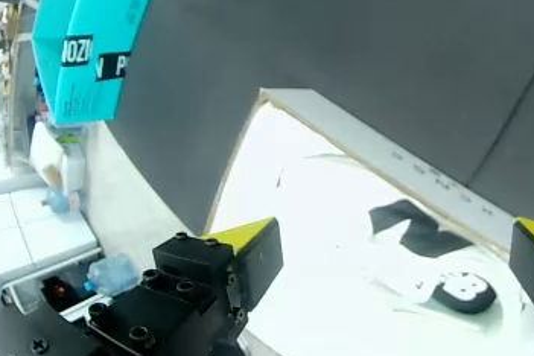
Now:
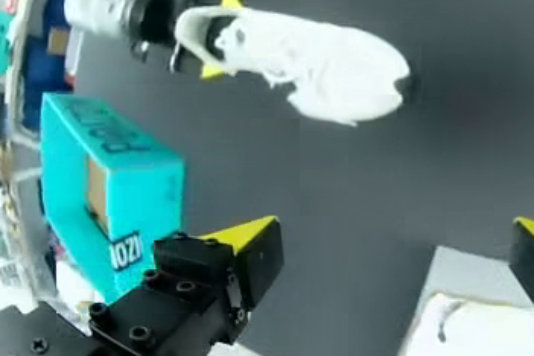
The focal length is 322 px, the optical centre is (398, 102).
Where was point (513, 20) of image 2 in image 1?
out of view
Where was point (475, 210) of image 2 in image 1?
[353, 61]
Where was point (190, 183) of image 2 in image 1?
[149, 13]
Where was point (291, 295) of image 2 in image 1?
[187, 123]
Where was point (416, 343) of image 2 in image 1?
[239, 162]
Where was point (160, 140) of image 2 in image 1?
out of view
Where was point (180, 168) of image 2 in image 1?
out of view
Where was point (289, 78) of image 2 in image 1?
out of view
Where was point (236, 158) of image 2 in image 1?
out of view
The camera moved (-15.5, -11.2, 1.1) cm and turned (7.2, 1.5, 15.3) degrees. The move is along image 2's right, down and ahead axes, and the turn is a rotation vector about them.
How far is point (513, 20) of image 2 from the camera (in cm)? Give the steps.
In image 1: out of view, so can't triangulate
Depth by eye ≈ 35.8 cm
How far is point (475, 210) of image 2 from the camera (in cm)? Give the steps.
In image 1: (353, 61)
Lens distortion: too large to triangulate
Depth by eye ≈ 35.4 cm
